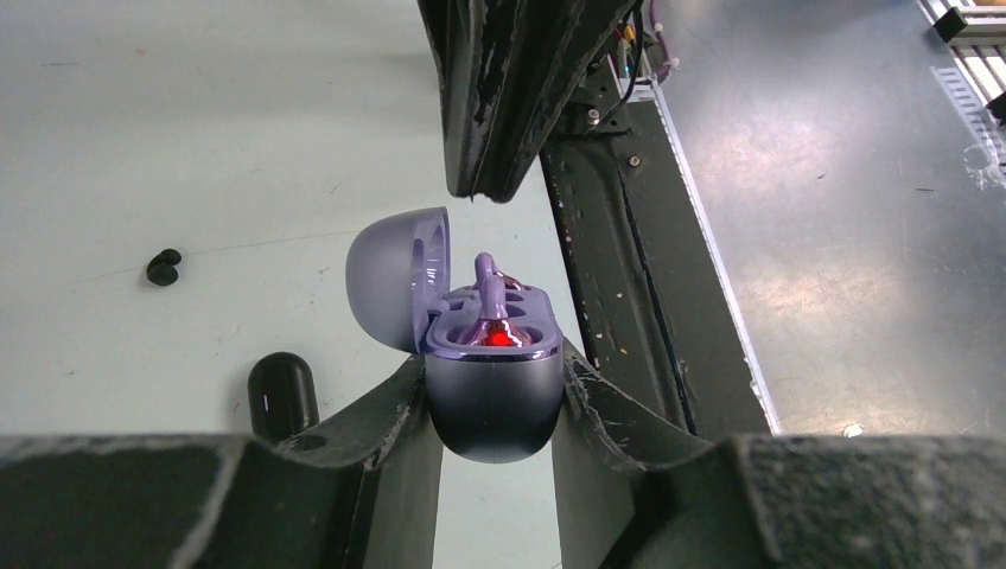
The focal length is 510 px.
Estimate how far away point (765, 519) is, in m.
0.035
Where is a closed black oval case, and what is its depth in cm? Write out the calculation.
Position in the image: (282, 397)
Endpoints: (250, 402), (313, 391)
Size in the image = √((313 − 250)² + (402 − 391)²) = 64 px
Physical size ≈ 3.8 cm
Distance = focal length × physical size / size in the image = 510 × 3.8 / 64 = 30.3 cm
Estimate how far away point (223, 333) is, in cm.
35.1
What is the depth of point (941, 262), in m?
0.455
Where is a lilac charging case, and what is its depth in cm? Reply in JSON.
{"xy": [492, 409], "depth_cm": 9.2}
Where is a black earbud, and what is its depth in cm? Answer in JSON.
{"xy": [164, 266], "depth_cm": 35.3}
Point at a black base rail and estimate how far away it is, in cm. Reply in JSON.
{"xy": [617, 261], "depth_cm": 41.1}
